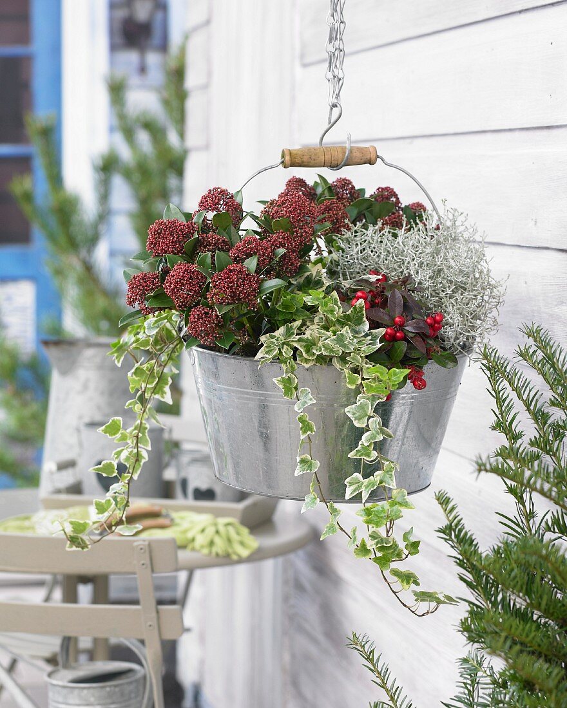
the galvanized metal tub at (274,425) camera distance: 1.45 meters
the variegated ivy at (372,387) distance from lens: 1.37 meters
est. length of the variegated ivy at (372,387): 0.36 meters
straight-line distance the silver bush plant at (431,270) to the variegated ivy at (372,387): 0.19 meters
